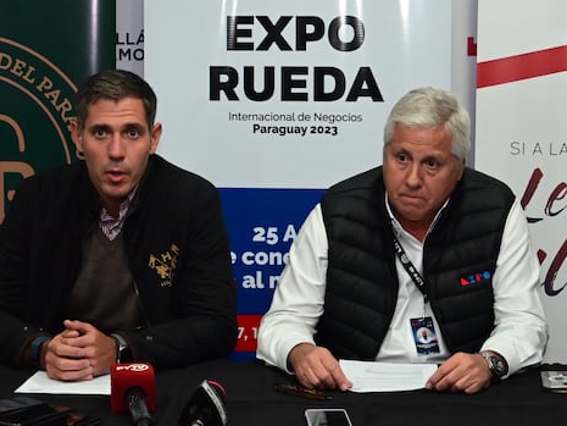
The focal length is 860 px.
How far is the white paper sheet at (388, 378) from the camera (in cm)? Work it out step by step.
Endpoints: (340, 365), (437, 369)
True size ≈ 21.2 cm
Apparent size = √((437 − 340)² + (369 − 365)²) = 97 px
Distance = focal length × true size / apparent size = 860 × 21.2 / 97 = 188.0 cm
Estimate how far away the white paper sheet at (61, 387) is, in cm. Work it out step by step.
Endpoints: (15, 390), (110, 393)
True size ≈ 20.0 cm
Apparent size = √((110 − 15)² + (393 − 390)²) = 95 px
Distance = focal length × true size / apparent size = 860 × 20.0 / 95 = 181.1 cm
